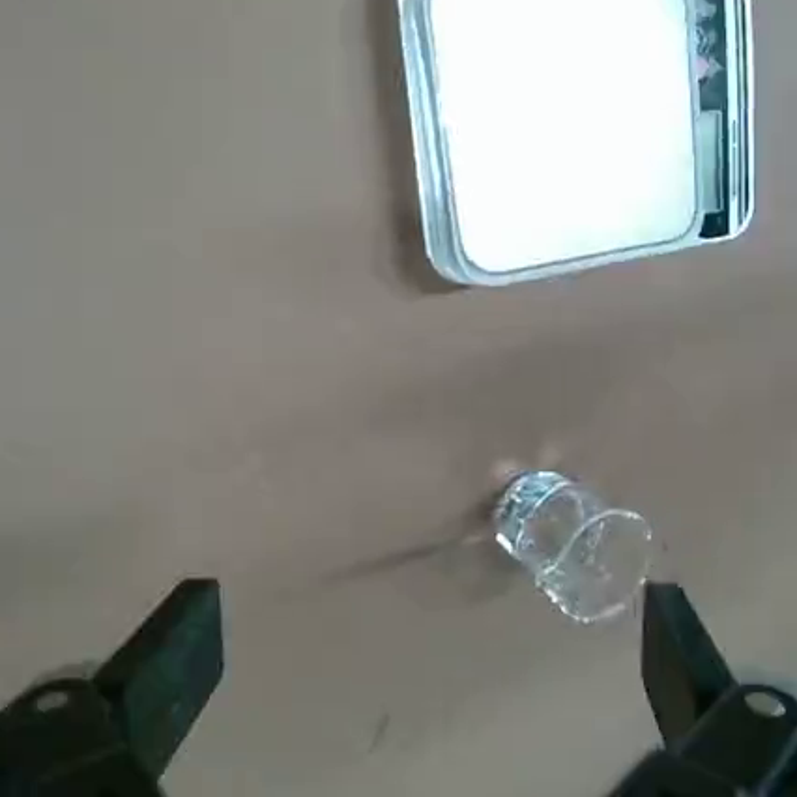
1. What is the Euclidean distance from the gripper fingertips to the silver-grey square balance? (in millimetres) Roughly is fine.
263mm
